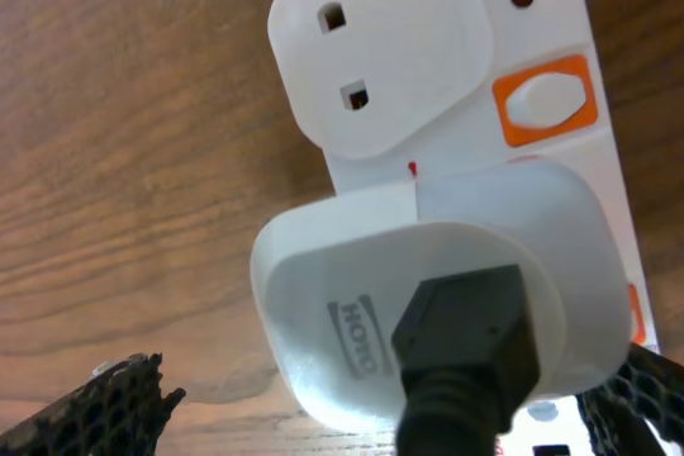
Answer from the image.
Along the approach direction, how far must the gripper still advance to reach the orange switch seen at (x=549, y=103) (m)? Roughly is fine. 0.02 m along the approach axis.
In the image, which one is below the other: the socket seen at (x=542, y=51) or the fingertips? The fingertips appear below the socket seen at (x=542, y=51) in the image.
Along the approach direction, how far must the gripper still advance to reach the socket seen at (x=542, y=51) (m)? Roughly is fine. 0.02 m along the approach axis.
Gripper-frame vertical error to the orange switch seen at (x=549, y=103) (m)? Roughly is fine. Move 0.06 m up.
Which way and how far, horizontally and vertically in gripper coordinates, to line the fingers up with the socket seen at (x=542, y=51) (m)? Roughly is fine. It's 0.04 m right and 0.07 m up in the gripper's frame.
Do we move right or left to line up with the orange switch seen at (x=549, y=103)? Right, judging by the image.
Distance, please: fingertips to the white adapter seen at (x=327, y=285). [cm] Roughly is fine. roughly 3 cm
